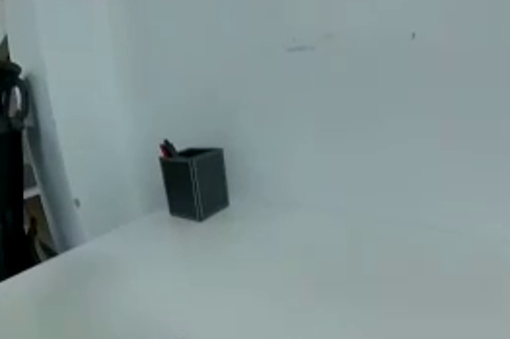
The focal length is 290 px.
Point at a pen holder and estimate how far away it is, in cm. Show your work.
Location: (197, 184)
Endpoints: (165, 189), (225, 180)
Span in the image = sqrt((225 - 165)**2 + (189 - 180)**2) = 61 px
Real span ~ 11.3 cm
Depth = focal length * real span / span in the image = 290 * 11.3 / 61 = 53.7 cm
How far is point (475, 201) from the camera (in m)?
0.345
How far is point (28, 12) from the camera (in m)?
0.639
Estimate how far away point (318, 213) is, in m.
0.503
